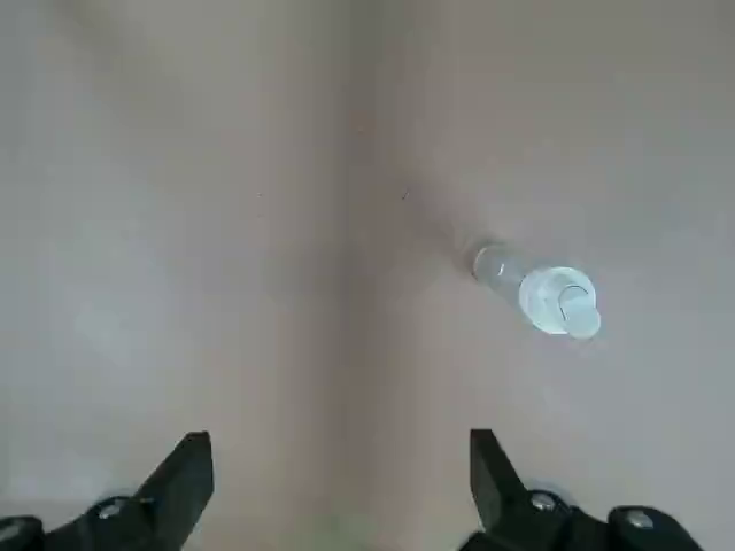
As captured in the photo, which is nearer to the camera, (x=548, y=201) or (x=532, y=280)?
(x=532, y=280)

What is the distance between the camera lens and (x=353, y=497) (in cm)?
66.0

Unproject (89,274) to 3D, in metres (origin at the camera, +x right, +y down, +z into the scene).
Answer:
(-0.390, -0.004, 0.615)

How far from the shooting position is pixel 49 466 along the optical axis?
2.191 feet

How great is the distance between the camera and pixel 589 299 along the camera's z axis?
13.96 inches

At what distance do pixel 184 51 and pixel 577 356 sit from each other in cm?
65.9

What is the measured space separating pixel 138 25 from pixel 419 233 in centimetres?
44.5

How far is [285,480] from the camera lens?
0.66 metres

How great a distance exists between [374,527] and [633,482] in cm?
38.5

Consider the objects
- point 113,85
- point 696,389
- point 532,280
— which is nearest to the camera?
point 532,280

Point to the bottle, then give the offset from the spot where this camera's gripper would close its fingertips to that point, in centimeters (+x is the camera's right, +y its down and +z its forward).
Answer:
[540, 293], offset (15.8, -4.1, 23.3)

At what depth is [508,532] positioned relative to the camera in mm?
88

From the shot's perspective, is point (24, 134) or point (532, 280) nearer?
point (532, 280)

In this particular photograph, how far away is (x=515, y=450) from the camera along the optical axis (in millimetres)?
640

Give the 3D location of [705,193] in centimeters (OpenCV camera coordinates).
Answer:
(43.6, -10.9, 57.0)

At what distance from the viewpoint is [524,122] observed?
0.56 meters

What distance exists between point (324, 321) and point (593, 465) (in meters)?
0.44

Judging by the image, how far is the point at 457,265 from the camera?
59.7cm
